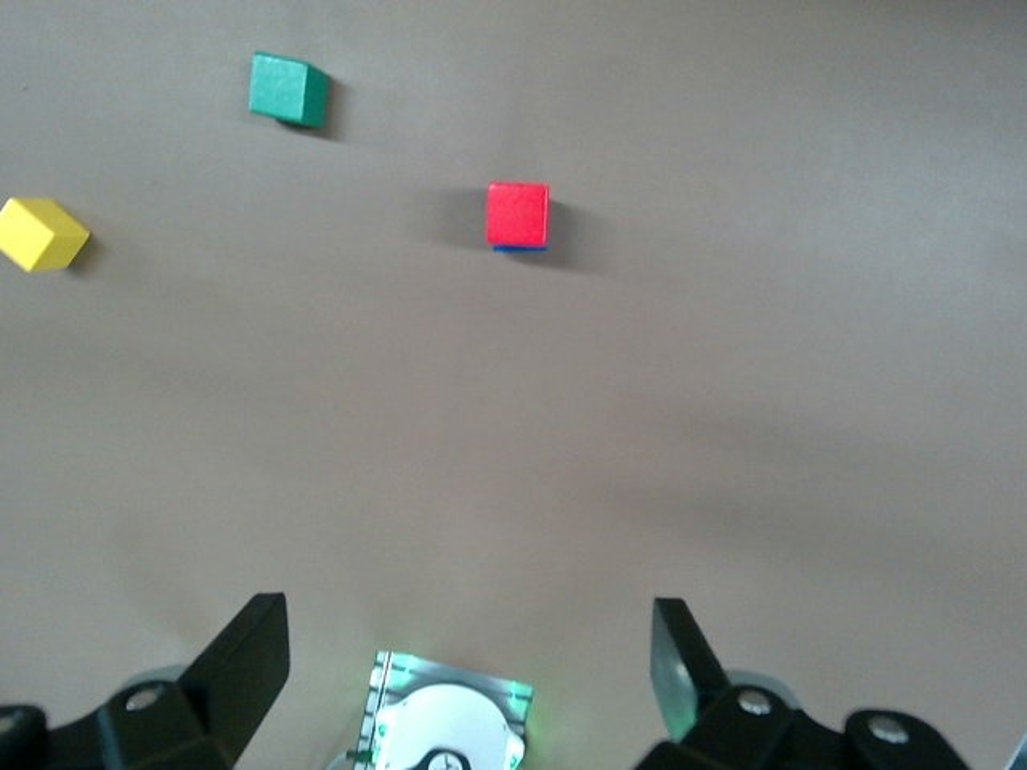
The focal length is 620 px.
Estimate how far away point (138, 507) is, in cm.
70.8
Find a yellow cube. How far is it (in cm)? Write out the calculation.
Location: (40, 236)
Edges: (13, 261), (61, 207)
Apparent span = sqrt((61 - 13)**2 + (261 - 207)**2) = 72 px
True span ~ 7.0 cm
Depth = focal length * true span / apparent span = 620 * 7.0 / 72 = 60.3 cm
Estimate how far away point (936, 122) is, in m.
0.561
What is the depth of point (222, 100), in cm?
58.5
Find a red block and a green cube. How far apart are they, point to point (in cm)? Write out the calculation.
Red block: pixel (519, 204), depth ~ 53.4 cm
Green cube: pixel (286, 87), depth ~ 53.3 cm
Offset in the image plane ~ 22.6 cm
Depth offset = 53.4 - 53.3 = 0.1 cm
Straight-line distance = sqrt(offset in the image plane**2 + depth offset**2) = sqrt(22.6**2 + 0.1**2) = 22.6 cm
